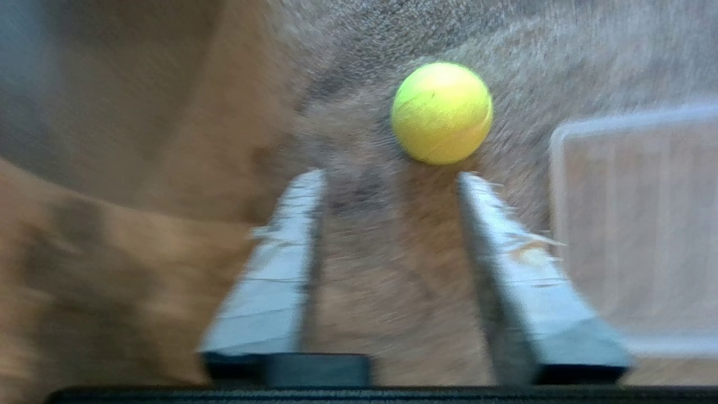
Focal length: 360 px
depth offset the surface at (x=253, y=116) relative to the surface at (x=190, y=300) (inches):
-2.5
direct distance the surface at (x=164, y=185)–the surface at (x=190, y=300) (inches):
4.9
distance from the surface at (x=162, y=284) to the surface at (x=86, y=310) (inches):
4.8
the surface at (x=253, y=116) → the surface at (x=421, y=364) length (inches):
10.7
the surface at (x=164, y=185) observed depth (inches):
13.8
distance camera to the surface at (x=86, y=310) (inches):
16.4
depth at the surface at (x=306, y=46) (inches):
11.4
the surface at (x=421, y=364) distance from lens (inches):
13.1
